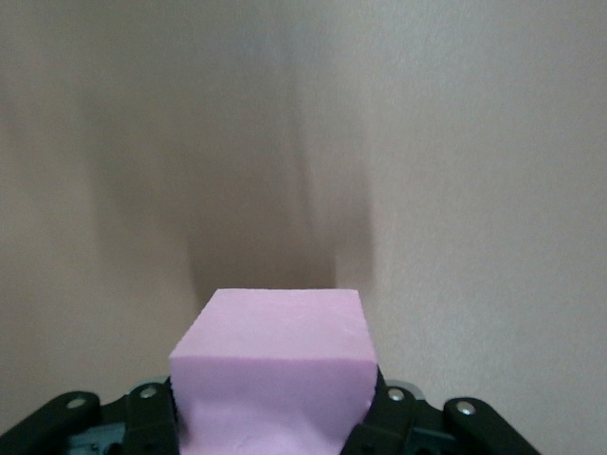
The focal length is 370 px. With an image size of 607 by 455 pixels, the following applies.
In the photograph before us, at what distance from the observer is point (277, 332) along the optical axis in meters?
0.123

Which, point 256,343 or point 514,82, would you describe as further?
point 514,82

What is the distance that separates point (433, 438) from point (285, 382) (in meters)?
0.045

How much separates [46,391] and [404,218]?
23.1 centimetres

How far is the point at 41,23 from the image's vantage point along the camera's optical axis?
0.640 ft

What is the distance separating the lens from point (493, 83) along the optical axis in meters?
0.177

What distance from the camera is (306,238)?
0.635 feet

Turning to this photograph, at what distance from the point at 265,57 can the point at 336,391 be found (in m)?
0.160

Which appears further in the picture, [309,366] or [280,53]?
[280,53]

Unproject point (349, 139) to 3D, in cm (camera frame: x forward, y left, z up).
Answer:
(18.6, -2.2, 4.7)

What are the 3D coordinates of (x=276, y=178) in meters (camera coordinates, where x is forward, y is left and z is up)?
(0.192, 0.016, 0.028)

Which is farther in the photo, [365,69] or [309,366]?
[365,69]

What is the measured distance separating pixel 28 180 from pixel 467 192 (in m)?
0.238

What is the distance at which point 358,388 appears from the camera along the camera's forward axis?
0.107 meters

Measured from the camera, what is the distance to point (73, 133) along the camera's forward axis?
0.200 metres

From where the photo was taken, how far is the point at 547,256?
183 mm

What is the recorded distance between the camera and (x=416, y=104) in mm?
182

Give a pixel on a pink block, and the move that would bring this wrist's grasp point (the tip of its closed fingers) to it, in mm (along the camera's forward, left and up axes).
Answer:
(275, 366), offset (-57, -1, 23)
